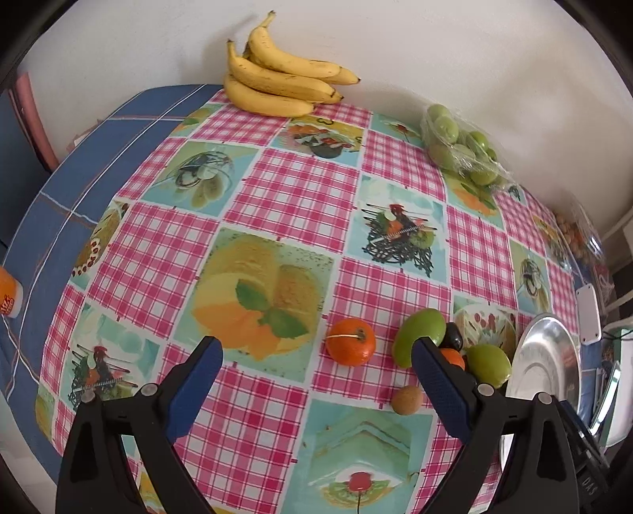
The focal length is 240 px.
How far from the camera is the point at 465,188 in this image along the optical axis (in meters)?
0.31

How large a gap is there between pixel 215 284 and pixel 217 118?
0.29 m

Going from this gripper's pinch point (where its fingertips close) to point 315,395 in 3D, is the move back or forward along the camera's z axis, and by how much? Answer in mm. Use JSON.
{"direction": "forward", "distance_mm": 44}

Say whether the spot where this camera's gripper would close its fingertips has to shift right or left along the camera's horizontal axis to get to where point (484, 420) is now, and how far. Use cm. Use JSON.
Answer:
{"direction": "right", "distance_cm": 5.3}

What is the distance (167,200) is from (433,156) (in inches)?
14.71

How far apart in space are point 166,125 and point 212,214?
9.62 inches

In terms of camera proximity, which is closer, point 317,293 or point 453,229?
point 317,293

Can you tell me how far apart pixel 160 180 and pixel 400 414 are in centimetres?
35.9

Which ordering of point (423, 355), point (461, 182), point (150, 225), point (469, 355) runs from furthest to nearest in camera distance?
point (461, 182) → point (150, 225) → point (469, 355) → point (423, 355)

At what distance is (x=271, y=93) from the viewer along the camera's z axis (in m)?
0.30

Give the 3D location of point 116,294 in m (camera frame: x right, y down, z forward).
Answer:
(-0.196, 0.023, 0.179)

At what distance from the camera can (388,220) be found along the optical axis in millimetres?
259

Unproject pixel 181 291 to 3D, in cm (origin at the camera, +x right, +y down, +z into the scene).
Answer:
(-12.0, 1.8, 19.4)

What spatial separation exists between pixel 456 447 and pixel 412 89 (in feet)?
1.73

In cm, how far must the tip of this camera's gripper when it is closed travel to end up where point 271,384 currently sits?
7.7

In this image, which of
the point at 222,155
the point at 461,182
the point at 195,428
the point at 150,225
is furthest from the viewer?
the point at 461,182

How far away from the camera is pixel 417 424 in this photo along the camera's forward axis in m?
0.17

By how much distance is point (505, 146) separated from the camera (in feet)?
1.10

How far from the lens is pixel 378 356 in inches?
7.68

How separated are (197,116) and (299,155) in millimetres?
211

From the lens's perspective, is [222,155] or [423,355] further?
[222,155]

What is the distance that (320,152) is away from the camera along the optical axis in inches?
11.43

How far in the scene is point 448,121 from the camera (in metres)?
0.28

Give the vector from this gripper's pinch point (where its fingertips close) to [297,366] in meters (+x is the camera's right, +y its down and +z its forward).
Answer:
(-0.014, 0.041, 0.053)

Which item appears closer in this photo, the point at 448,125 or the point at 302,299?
the point at 302,299

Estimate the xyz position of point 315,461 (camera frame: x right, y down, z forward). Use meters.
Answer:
(0.000, 0.150, 0.149)

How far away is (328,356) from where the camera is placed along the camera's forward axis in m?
0.19
